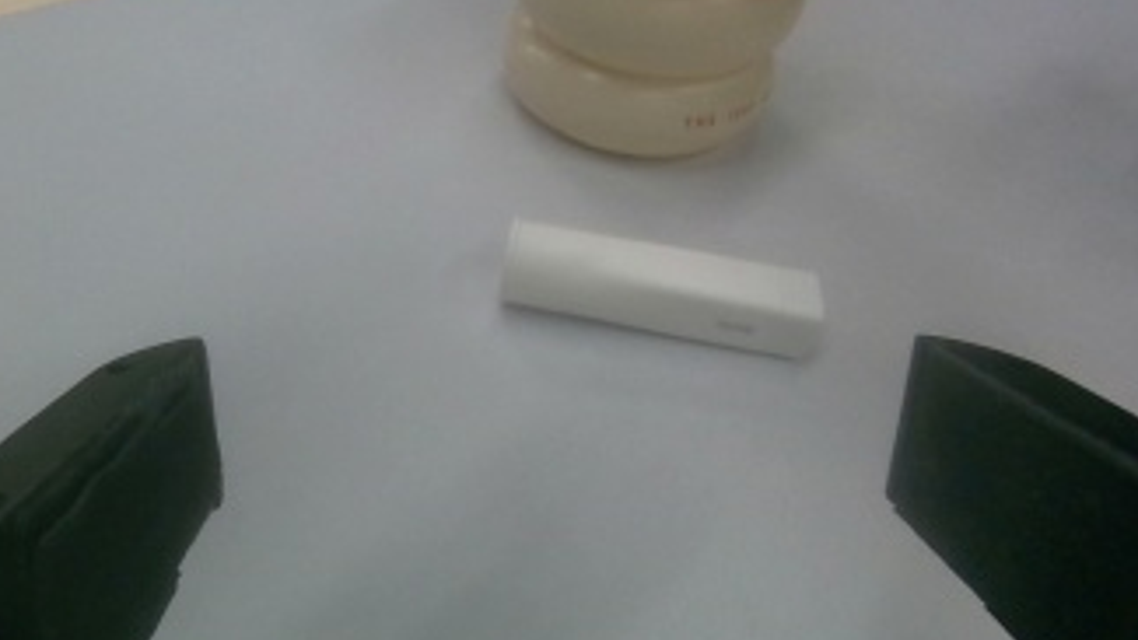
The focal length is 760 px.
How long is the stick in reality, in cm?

Somewhere around 8.8 cm.

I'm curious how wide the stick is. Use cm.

Maybe 2.5 cm.

